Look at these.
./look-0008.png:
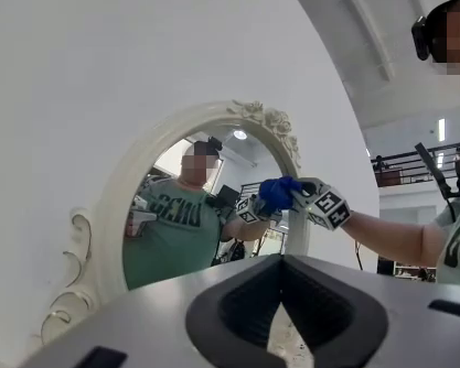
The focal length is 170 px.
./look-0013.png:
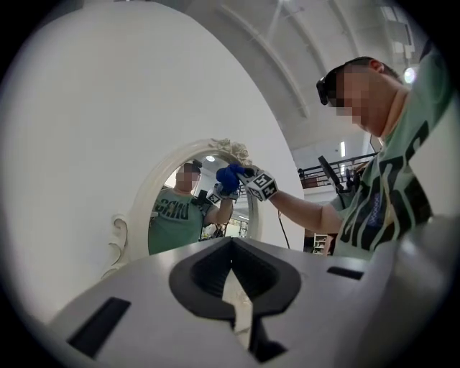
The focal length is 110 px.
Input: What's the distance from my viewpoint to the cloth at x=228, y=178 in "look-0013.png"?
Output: 17.5 inches, roughly.
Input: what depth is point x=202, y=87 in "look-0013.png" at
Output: The camera is 17.9 inches from point x=202, y=87 in "look-0013.png".
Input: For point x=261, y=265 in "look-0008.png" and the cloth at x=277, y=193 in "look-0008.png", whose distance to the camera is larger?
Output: My answer is the cloth at x=277, y=193 in "look-0008.png".
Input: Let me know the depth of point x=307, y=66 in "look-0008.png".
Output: I'd say 26.8 inches.
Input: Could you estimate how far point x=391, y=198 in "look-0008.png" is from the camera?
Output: 111.1 inches.
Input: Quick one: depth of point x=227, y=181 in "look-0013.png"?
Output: It's 17.7 inches away.
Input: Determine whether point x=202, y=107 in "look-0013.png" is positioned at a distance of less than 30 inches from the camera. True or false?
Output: true
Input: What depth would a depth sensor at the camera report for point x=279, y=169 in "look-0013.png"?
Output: Somewhere near 37.8 inches.
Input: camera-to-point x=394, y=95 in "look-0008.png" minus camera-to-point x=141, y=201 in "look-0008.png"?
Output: My estimate is 98.7 inches.
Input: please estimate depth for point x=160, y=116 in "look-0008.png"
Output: 12.6 inches or so.
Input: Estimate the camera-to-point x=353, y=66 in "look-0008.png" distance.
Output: About 118.7 inches from the camera.
